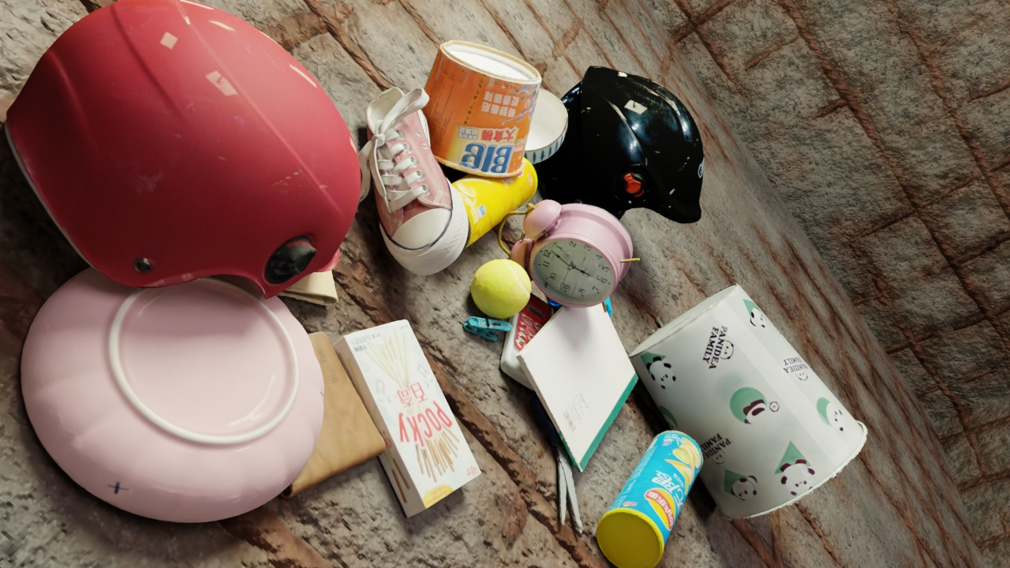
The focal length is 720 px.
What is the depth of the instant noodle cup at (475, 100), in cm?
84.2
